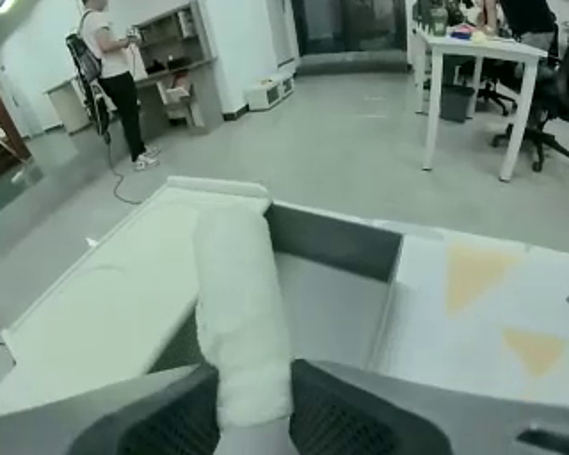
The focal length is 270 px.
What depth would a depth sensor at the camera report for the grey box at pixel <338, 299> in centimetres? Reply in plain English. The estimated depth of the grey box at pixel <338, 299> from the camera is 25 cm.
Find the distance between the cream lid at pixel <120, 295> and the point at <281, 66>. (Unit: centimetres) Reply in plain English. As the crow flies, the cream lid at pixel <120, 295> to the point at <281, 66> is 463 cm.
